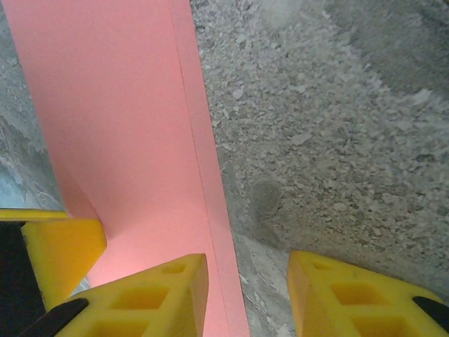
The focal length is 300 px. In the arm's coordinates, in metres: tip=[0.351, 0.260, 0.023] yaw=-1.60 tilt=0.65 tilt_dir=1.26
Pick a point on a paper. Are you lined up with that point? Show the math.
Paper: at (105, 39)
Spot straight below the gripper: (264, 254)
Offset right in the picture ≈ -0.071 m
Offset up in the picture ≈ 0.072 m
Picture right, in the arm's axes = (cos(yaw), sin(yaw)) = (cos(-1.60), sin(-1.60)) = (-0.029, -1.000)
Picture up, in the arm's axes = (-sin(yaw), cos(yaw)) = (1.000, -0.029)
Move = offset right × picture right + offset up × picture up = -0.071 × (-0.029, -1.000) + 0.072 × (1.000, -0.029) = (0.074, 0.069) m
Target = tip + move = (0.351, 0.260) + (0.074, 0.069) = (0.425, 0.329) m
Length of the move = √(0.074² + 0.069²) = 0.101 m
Lined up (within 0.02 m)? 0.101 ≥ 0.02, so no
